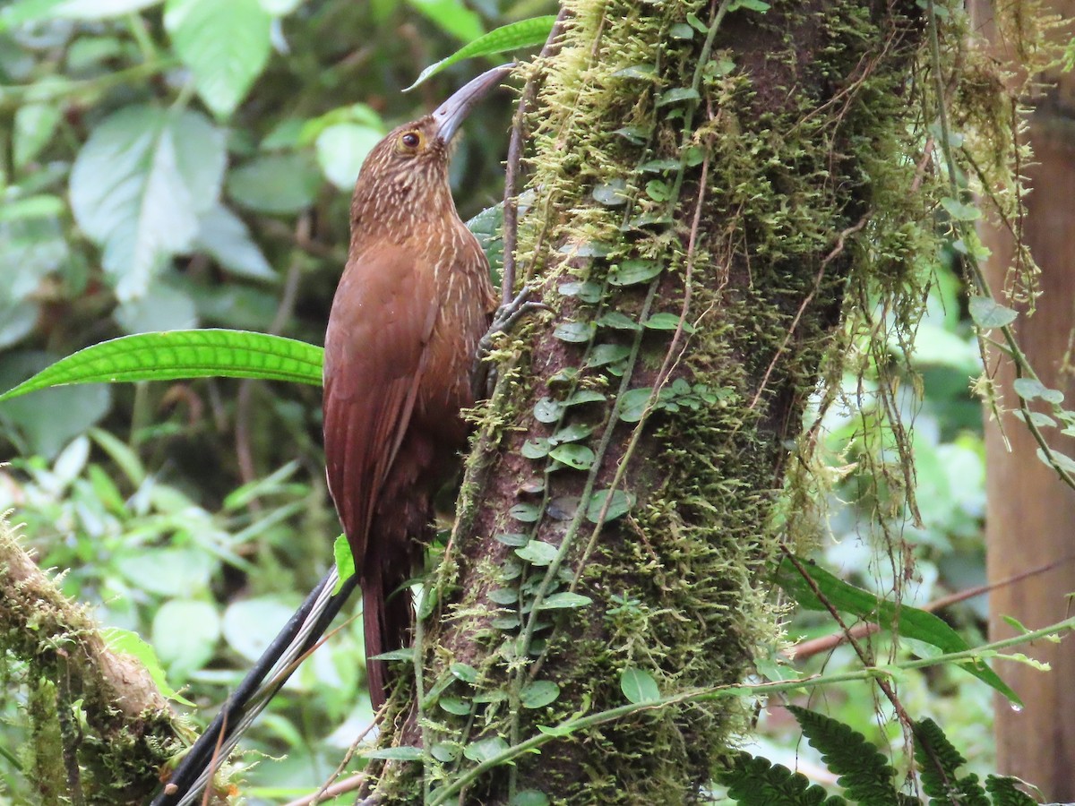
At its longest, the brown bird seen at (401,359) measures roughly 29 centimeters.
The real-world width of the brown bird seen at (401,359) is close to 7 centimeters.
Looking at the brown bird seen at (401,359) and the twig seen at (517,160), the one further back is the brown bird.
